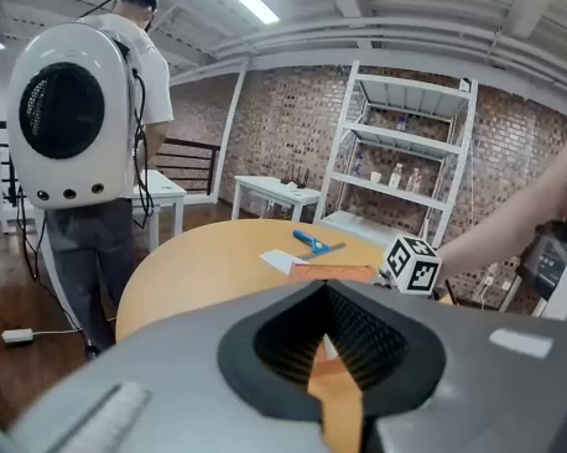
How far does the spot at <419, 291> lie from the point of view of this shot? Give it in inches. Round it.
10
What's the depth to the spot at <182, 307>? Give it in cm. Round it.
34
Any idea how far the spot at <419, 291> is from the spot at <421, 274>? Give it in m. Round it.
0.03
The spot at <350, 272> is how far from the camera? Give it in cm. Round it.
51
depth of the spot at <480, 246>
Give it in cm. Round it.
22
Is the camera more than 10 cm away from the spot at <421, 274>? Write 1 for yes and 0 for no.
1
